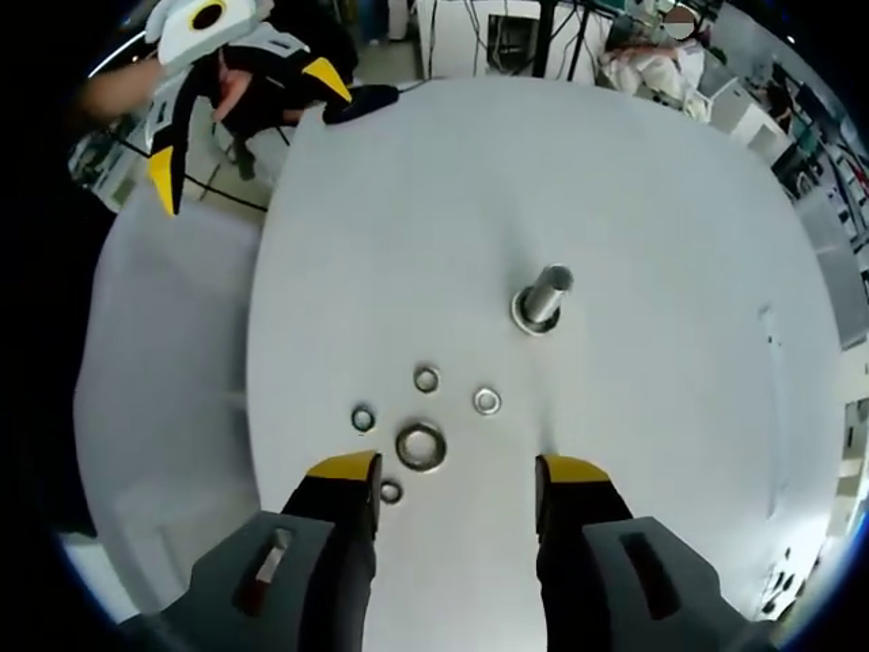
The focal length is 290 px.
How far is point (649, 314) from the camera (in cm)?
20.0
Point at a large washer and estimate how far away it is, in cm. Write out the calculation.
Position in the image: (422, 446)
Edge pixels: (395, 446), (446, 446)
Size in the image = 446 - 395 = 51 px
Physical size ≈ 3.4 cm
Depth = focal length × physical size / size in the image = 290 × 3.4 / 51 = 19.3 cm
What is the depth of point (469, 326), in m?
0.21
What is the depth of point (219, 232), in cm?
20.9
